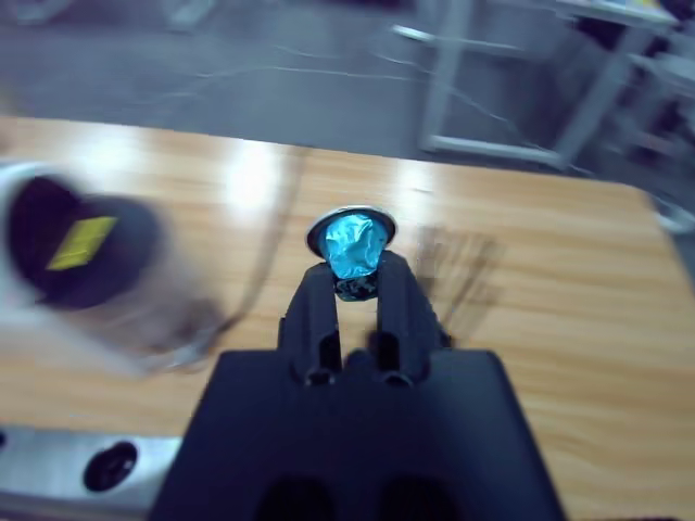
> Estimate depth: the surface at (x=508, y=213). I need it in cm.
Around 50.4cm.
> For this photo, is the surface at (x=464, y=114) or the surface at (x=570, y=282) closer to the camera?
The surface at (x=570, y=282).
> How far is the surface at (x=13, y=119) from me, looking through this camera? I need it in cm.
Around 56.2cm.
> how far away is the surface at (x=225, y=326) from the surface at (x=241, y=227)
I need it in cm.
Around 15.2cm.
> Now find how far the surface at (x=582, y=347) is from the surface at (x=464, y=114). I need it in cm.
Around 197.7cm.
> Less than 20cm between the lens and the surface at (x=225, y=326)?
No.
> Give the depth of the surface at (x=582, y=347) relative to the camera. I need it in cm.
Around 39.1cm.
